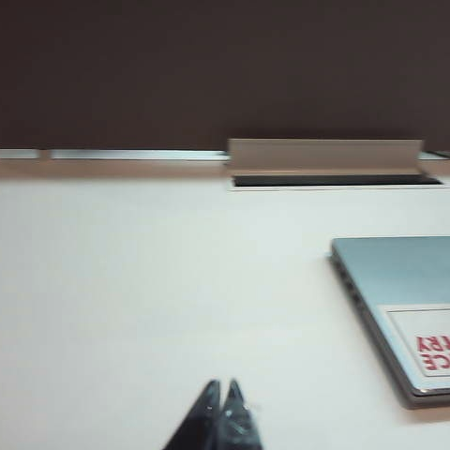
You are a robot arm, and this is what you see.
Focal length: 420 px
> In the photo, does the white sticker appear to the left of the hand? True or false?
False
> Given the gripper's current pointing direction, how far ahead of the fingertips is the white sticker? Reply in plain English.
Counting only the direction the gripper points, the white sticker is ahead of the jaw tips by 20 cm.
